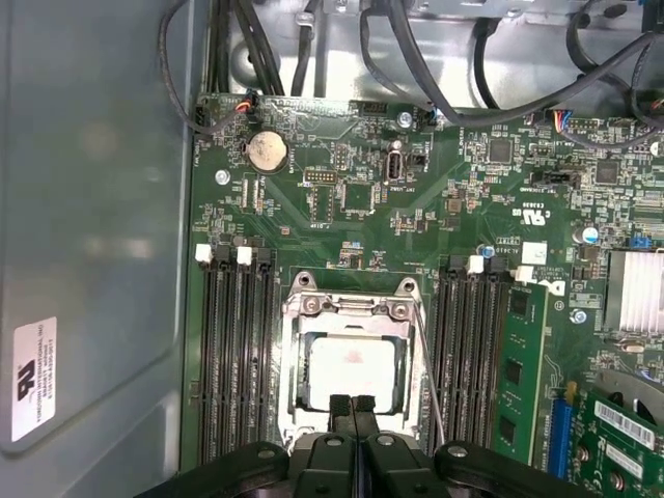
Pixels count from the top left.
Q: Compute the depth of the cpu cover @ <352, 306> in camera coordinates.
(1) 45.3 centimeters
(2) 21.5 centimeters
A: 2
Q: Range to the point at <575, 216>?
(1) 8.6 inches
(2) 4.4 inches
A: 1
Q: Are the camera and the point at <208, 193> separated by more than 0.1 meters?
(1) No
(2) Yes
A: 2
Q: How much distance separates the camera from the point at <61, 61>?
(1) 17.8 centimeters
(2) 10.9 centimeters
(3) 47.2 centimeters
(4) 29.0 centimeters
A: 2
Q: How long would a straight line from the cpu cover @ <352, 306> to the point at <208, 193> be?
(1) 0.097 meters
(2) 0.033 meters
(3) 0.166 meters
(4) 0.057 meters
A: 1
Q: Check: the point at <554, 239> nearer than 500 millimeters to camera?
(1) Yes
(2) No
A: 1
